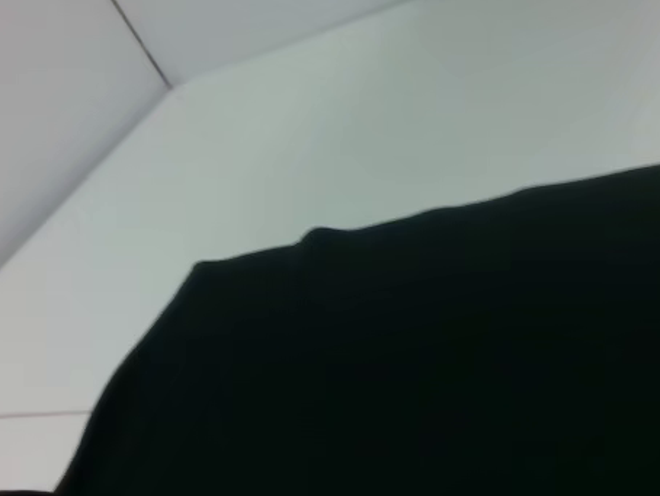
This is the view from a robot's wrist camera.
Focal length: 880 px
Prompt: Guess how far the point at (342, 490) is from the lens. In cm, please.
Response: Approximately 43cm

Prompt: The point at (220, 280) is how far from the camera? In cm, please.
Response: Approximately 66cm

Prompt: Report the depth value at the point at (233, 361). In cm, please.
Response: Approximately 56cm

